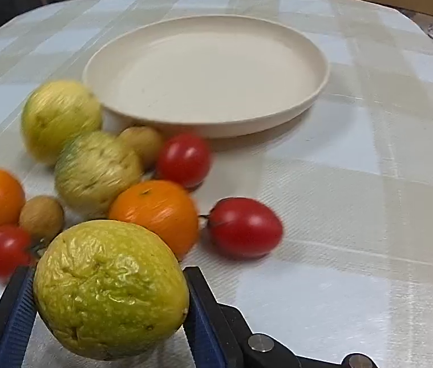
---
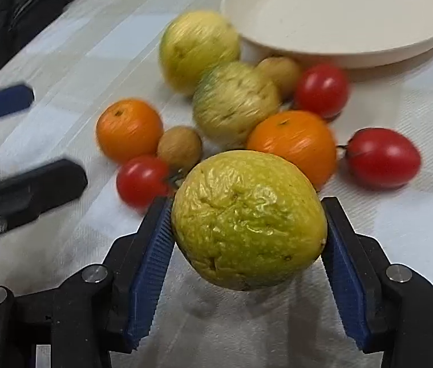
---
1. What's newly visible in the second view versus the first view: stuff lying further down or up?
down
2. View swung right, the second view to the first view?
yes
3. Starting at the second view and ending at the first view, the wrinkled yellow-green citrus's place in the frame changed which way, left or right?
left
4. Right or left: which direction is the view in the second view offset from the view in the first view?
left
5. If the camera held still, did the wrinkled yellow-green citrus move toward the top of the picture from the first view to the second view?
yes
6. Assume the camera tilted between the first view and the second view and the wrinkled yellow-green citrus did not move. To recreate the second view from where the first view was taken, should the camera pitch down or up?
down
